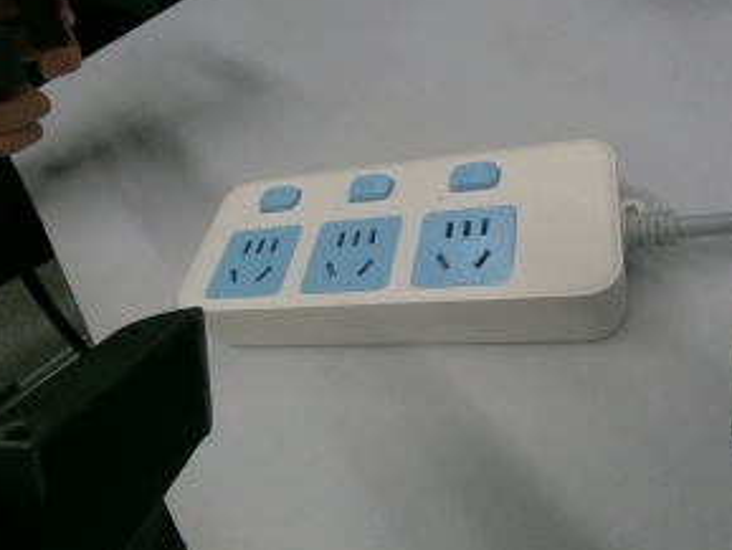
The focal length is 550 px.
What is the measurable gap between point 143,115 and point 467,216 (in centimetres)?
30.9

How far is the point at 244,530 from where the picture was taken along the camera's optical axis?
18.6 cm

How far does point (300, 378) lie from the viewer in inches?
8.49

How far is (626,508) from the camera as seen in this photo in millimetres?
145

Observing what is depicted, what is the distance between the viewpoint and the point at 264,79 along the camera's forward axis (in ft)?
1.240

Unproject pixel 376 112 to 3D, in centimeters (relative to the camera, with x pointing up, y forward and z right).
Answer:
(9.0, 30.7, 0.6)

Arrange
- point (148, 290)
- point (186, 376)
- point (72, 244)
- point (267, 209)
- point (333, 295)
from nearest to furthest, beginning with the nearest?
point (186, 376) < point (333, 295) < point (267, 209) < point (148, 290) < point (72, 244)

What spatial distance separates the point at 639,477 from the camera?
0.487 feet

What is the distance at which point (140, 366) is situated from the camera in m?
0.068

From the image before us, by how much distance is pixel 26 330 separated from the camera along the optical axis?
151.5cm

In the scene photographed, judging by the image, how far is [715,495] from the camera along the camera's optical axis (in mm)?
138

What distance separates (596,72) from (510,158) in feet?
0.318

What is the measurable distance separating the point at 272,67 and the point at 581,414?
0.317 meters

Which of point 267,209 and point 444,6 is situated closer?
point 267,209

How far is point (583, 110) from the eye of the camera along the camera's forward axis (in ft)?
0.811

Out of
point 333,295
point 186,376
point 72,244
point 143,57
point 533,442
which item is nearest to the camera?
point 186,376

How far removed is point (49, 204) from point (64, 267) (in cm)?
7.9

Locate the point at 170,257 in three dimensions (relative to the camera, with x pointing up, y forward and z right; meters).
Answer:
(0.009, 0.294, -0.100)

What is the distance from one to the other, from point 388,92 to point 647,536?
0.255 meters

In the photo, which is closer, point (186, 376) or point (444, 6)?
point (186, 376)

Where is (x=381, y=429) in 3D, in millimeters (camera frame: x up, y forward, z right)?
(-53, 189, 6)

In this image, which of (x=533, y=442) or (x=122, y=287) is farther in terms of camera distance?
(x=122, y=287)

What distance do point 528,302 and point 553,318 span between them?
0.011 metres
